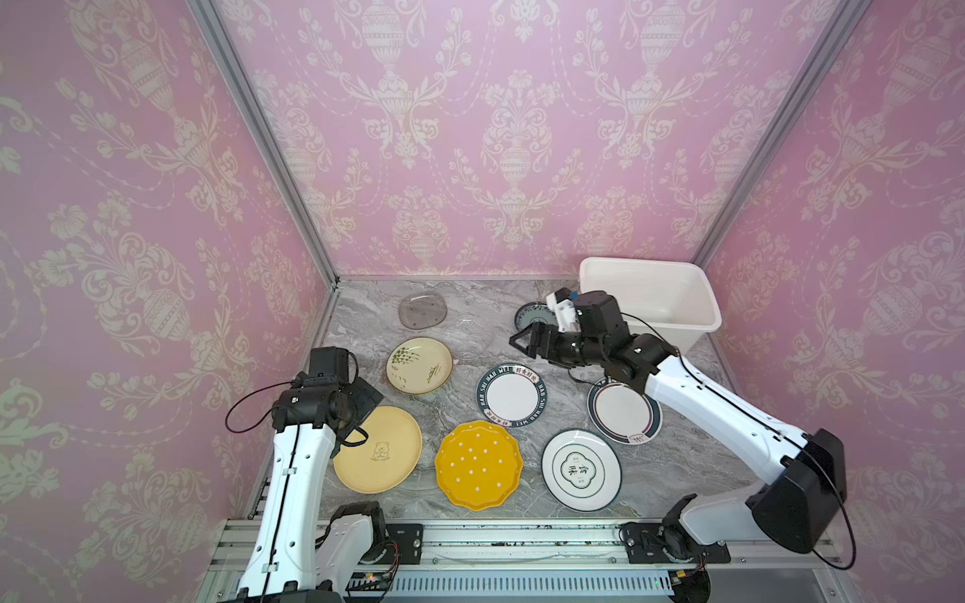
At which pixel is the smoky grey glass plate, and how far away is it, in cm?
(419, 310), 115.1 cm
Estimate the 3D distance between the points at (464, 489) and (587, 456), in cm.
29.0
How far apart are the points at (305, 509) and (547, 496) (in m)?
0.542
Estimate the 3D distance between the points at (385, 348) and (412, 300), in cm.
18.2
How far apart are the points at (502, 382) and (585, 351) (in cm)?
39.4
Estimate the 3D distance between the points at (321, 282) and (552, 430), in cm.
87.3
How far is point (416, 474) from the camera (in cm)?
84.6
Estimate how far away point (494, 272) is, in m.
1.264
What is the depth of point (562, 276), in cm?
127.2
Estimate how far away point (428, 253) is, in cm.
119.9
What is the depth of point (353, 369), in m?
1.024
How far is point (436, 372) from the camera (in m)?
1.008
